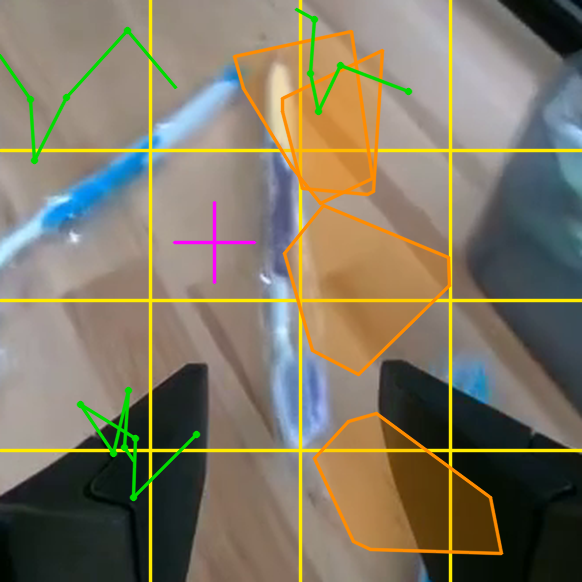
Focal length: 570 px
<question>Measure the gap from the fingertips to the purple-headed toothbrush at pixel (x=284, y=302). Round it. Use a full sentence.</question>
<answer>The Euclidean distance from the gripper fingertips to the purple-headed toothbrush at pixel (x=284, y=302) is 11 cm.</answer>
